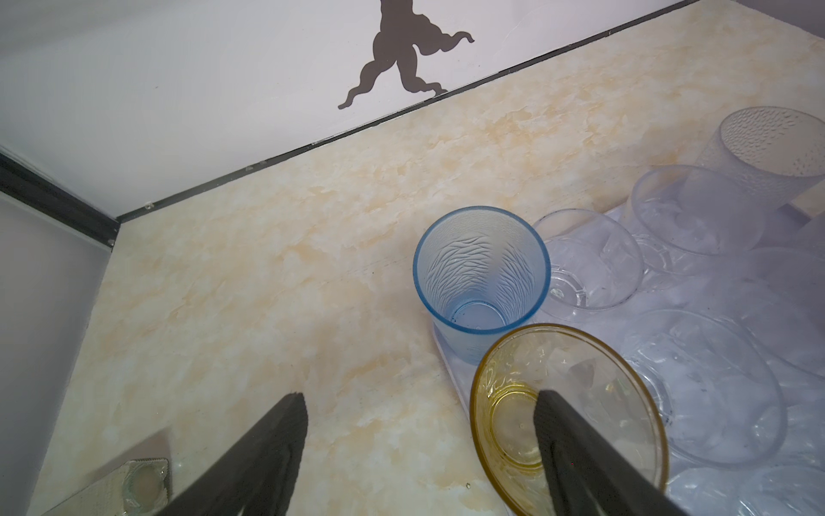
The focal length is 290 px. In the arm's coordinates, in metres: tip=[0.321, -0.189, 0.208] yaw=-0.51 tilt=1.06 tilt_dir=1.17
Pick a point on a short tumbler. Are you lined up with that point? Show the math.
Short tumbler: at (482, 260)
Going straight down, the gripper lands at: (457, 436)
Error right in the picture ≈ 0.037 m
Error up in the picture ≈ 0.116 m
Picture right, in the arm's axes = (cos(yaw), sin(yaw)) = (cos(-0.51), sin(-0.51)) = (0.873, -0.488)
Picture up, in the arm's axes = (-sin(yaw), cos(yaw)) = (0.488, 0.873)
Move = error right × picture right + error up × picture up = 0.037 × (0.873, -0.488) + 0.116 × (0.488, 0.873) = (0.089, 0.083) m
New position = tip + move = (0.321, -0.189) + (0.089, 0.083) = (0.410, -0.106) m
Length of the move = √(0.089² + 0.083²) = 0.122 m
Lined up (within 0.02 m)? 0.122 ≥ 0.02, so no
